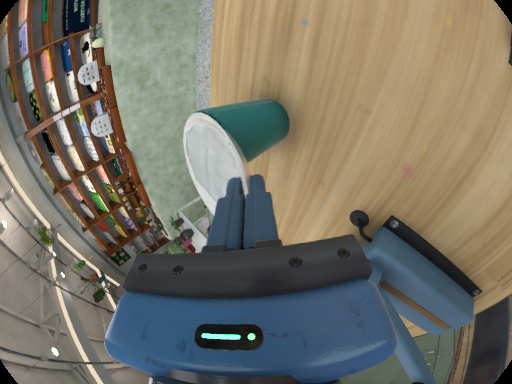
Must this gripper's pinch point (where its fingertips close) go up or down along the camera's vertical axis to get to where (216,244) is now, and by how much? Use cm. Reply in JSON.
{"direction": "down", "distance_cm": 2.6}

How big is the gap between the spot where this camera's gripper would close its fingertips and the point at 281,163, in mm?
197

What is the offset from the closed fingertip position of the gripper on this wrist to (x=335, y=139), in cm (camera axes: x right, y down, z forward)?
(12.1, -7.4, 8.8)

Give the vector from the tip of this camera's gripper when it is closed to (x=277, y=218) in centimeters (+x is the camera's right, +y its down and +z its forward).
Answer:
(5.7, 6.3, 27.5)

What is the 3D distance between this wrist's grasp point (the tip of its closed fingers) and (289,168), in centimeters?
19.2

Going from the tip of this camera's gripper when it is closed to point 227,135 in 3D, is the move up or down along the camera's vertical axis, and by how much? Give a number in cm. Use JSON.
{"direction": "up", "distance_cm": 4.1}

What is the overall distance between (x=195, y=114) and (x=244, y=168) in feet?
0.248

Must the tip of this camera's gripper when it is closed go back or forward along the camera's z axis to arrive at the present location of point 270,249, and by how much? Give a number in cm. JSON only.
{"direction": "back", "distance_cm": 8.8}

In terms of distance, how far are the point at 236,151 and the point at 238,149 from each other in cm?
1.1

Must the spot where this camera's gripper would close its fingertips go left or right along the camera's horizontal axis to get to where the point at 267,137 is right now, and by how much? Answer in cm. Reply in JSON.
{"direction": "right", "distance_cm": 2.2}

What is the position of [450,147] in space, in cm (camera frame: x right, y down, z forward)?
(23.2, -5.3, 12.7)

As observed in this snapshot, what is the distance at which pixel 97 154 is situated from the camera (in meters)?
2.545

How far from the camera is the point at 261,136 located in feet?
0.758

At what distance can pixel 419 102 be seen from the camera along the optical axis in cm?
13.5

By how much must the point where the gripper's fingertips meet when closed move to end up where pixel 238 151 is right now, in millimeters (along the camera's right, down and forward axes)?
(-7, -30, -15)

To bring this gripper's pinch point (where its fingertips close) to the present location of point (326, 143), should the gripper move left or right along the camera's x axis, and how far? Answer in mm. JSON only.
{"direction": "right", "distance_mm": 111}

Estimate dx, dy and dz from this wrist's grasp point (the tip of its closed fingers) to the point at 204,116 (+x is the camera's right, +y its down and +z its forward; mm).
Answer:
(-38, -64, -8)

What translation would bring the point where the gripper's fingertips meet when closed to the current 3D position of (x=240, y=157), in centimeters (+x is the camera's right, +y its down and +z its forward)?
(-0.5, -2.4, -1.9)

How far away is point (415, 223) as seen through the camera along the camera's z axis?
0.663 feet
